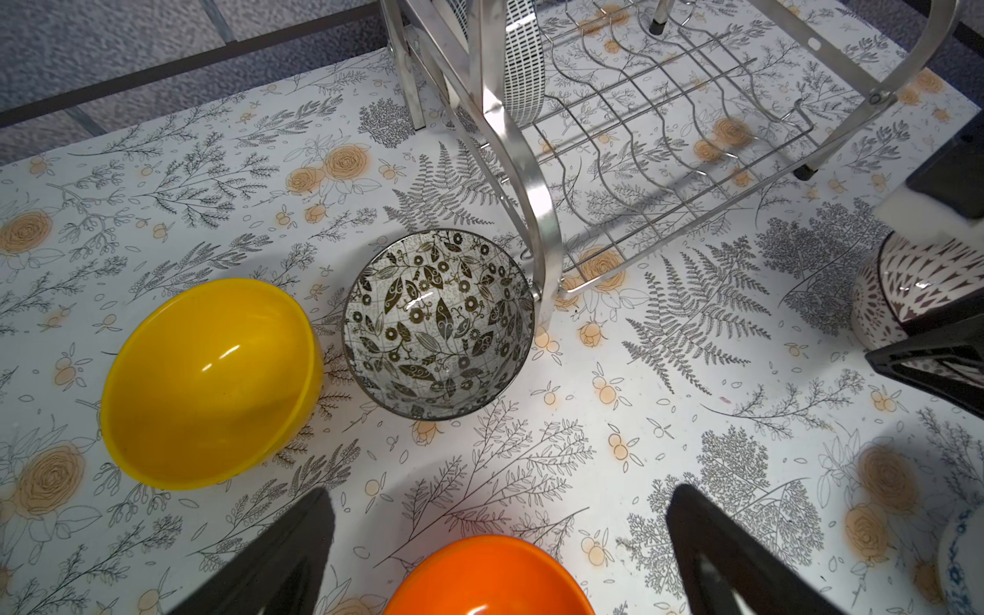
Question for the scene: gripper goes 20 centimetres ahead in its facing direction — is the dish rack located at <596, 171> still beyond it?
Yes.
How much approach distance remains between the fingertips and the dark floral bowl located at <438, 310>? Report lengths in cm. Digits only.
17.2
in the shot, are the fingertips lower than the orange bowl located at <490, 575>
No.
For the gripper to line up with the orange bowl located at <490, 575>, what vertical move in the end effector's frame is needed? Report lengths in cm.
12.3 down
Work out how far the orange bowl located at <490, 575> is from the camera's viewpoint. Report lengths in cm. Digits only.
19.1
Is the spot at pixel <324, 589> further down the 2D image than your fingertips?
Yes.
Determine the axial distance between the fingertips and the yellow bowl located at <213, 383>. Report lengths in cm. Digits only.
12.2
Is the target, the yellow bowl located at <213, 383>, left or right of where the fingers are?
left
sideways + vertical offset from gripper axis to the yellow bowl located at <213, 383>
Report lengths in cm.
19.0 to the left, 5.9 down
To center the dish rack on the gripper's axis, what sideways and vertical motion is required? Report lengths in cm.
9.6 to the right, 4.5 up
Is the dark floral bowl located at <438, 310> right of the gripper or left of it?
left
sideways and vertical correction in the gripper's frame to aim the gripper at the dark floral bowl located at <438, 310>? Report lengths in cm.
4.4 to the left, 3.5 down
